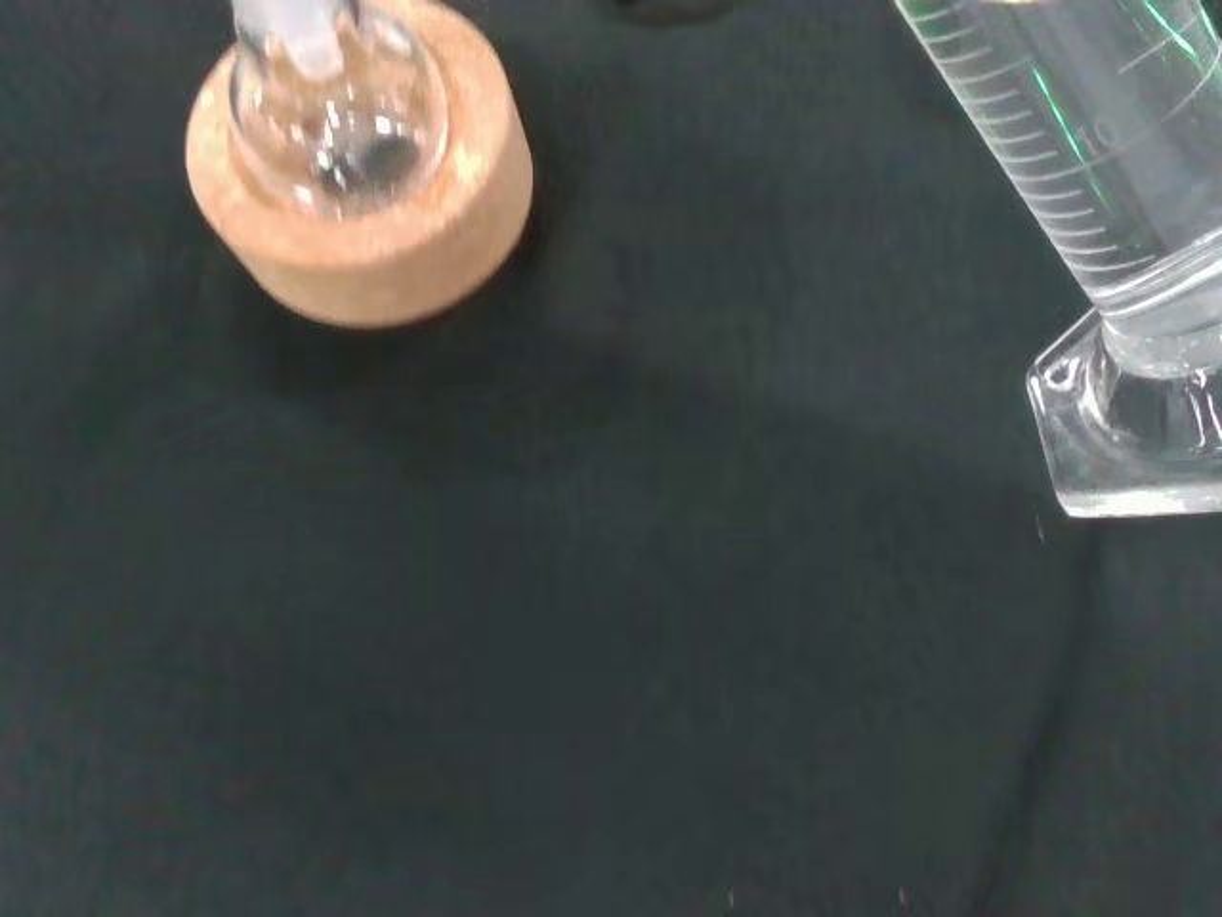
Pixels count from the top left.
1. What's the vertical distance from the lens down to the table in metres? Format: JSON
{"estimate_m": 0.26}
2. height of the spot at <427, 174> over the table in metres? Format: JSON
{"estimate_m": 0.03}
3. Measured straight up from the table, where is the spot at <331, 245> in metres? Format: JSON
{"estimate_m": 0.03}
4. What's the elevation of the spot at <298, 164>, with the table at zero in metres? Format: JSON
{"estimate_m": 0.04}
